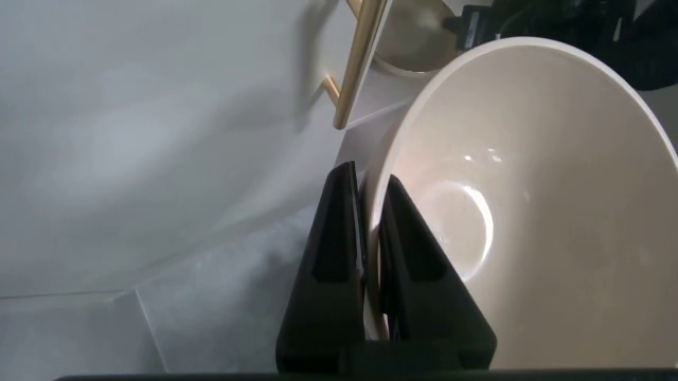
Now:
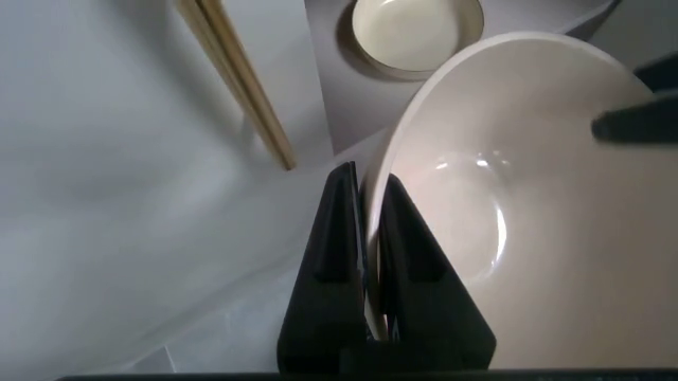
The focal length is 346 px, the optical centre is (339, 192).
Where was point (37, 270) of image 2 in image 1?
[141, 186]
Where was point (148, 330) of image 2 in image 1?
[145, 265]
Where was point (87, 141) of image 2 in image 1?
[239, 96]
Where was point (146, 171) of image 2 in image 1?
[248, 121]
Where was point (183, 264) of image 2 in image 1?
[212, 202]
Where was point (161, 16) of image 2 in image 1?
[322, 30]
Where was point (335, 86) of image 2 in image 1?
hidden
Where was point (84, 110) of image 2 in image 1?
[252, 77]
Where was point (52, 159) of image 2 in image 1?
[216, 105]
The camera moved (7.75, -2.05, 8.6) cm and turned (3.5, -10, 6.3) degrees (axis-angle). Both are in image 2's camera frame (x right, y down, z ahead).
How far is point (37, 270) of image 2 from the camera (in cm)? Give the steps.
In image 1: (141, 186)
Lens distortion: small
Corrected for the turn = (141, 186) rotated by (-3.5, 10, -6.3) degrees = (216, 224)
Shift in x = 216 - 37 = 179 px
Pixels from centre = 216 - 339 = -123 px
Depth = (focal length * move right - pixels from centre * move ahead) / shift = (346 * 7.75 - (-123) * 8.6) / 179 = (2681.5 - (-1057.8)) / 179 = 3739.3 / 179 = 20.9 cm
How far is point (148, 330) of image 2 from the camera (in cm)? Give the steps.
In image 1: (145, 265)
Lens distortion: small
Corrected for the turn = (145, 265) rotated by (-3.5, 10, -6.3) degrees = (225, 298)
Shift in x = 225 - 148 = 77 px
Pixels from centre = 225 - 339 = -114 px
Depth = (focal length * move right - pixels from centre * move ahead) / shift = (346 * 7.75 - (-114) * 8.6) / 77 = (2681.5 - (-980.4)) / 77 = 3661.9 / 77 = 47.6 cm
